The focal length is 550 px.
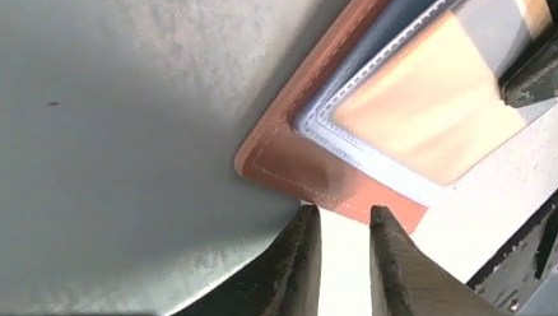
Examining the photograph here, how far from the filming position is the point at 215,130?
113 millimetres

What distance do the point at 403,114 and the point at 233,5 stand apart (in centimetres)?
5.5

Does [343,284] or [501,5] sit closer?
[501,5]

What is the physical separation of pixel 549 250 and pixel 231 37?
0.337 metres

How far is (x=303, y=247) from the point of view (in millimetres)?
111

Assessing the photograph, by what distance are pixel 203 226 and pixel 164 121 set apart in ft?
0.102

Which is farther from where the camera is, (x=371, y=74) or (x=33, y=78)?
(x=371, y=74)

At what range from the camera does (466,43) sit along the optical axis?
12.5 centimetres

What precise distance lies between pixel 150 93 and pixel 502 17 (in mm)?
82

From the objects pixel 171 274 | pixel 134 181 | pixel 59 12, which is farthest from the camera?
pixel 171 274

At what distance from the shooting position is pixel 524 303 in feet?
1.351

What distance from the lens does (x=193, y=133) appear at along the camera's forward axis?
0.109 meters

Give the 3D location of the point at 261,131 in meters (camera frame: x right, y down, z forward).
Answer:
(-0.003, -0.006, 0.120)

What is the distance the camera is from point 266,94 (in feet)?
0.386

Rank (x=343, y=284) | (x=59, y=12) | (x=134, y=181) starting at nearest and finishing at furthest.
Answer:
(x=59, y=12) → (x=134, y=181) → (x=343, y=284)

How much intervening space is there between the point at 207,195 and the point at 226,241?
1.7cm

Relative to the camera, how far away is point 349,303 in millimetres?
202

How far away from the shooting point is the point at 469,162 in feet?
0.553

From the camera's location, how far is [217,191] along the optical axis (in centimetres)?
12.3

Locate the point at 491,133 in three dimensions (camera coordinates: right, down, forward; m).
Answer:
(0.065, -0.008, 0.161)

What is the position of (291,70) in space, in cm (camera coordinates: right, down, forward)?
(0.3, -1.9, 11.9)

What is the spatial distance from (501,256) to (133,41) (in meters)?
0.288

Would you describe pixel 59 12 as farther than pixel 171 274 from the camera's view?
No
